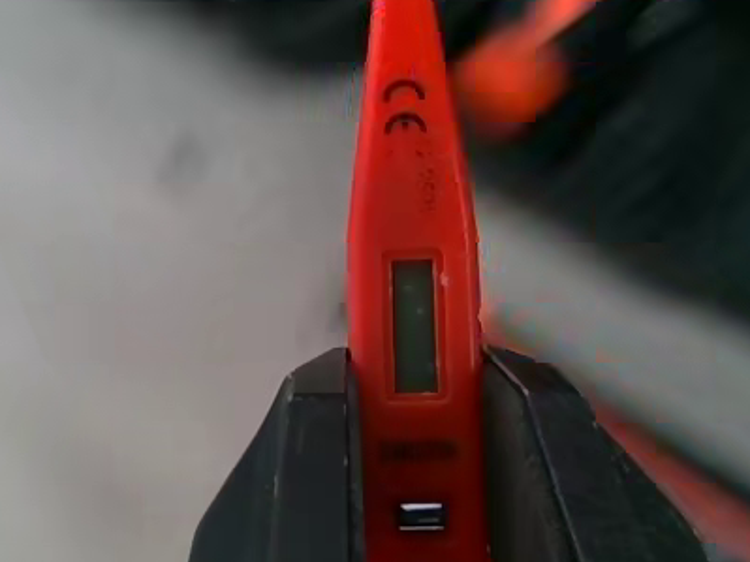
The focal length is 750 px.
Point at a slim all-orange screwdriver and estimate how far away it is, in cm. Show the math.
Position in the image: (406, 288)
Opposite edges: (349, 295), (479, 289)
Size in pixels = sqrt((479 - 349)^2 + (295 - 289)^2) = 130 px
Real size: about 1.5 cm
Distance from the camera = focal length * real size / size in pixels = 750 * 1.5 / 130 = 8.7 cm
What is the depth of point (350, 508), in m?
0.064
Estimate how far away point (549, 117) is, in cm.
14.8
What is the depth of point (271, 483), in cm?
6.8
